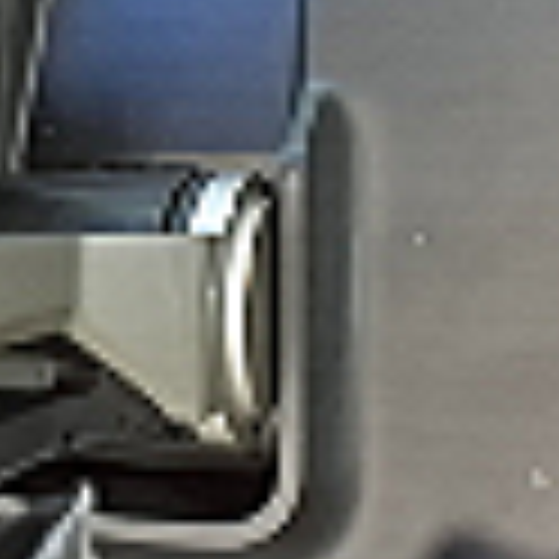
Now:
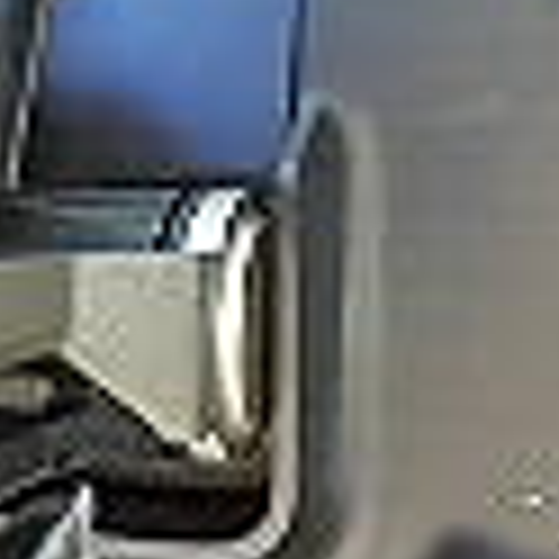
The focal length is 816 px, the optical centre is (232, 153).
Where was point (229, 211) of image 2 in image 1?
[236, 194]
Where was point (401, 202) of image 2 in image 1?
[406, 185]
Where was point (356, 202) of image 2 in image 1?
[361, 186]
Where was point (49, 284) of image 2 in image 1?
[56, 262]
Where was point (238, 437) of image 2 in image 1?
[247, 418]
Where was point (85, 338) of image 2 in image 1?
[93, 318]
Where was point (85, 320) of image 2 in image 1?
[92, 299]
